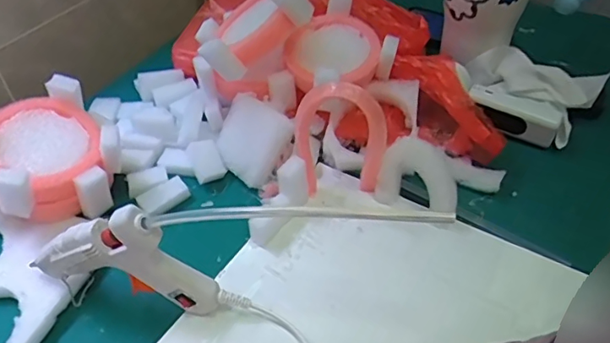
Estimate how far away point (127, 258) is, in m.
0.39
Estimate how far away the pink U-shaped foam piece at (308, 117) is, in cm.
45.9
